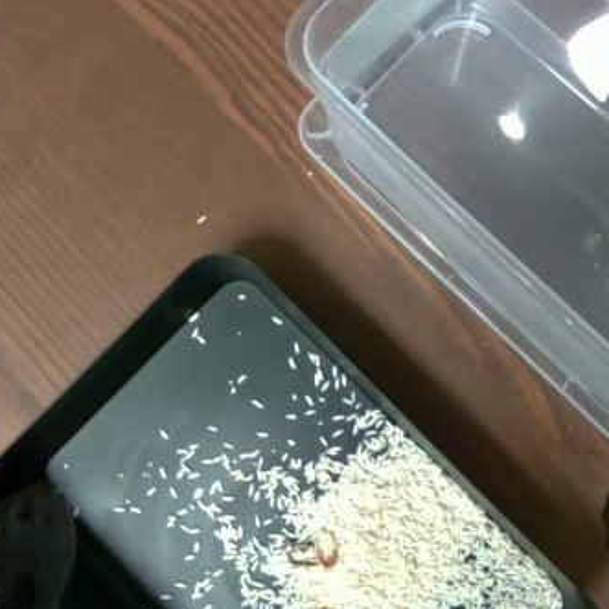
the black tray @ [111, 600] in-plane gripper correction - left 4.6in; down 8.3in
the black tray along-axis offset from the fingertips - 5.6in
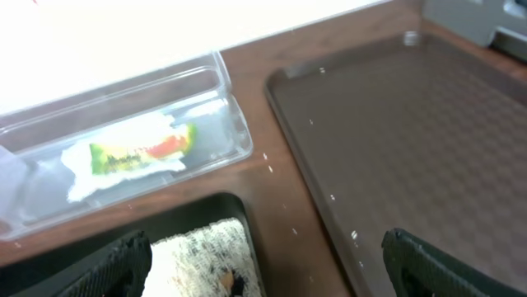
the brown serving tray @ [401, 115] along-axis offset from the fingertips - 10.1in
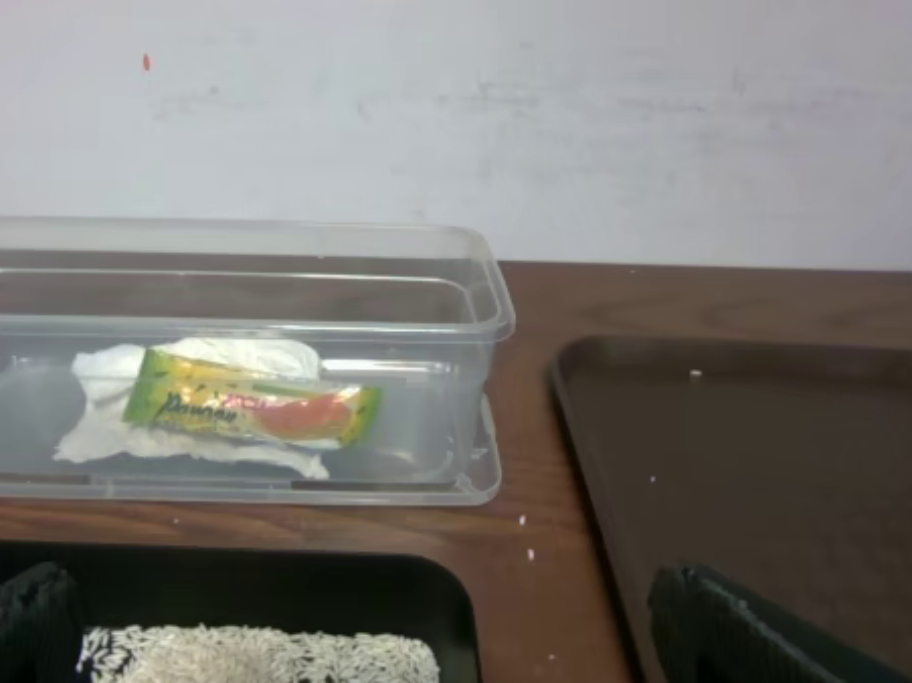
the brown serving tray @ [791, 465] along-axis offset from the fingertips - 9.2in
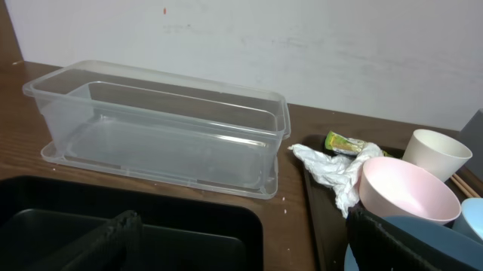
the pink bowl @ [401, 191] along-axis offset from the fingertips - 8.9in
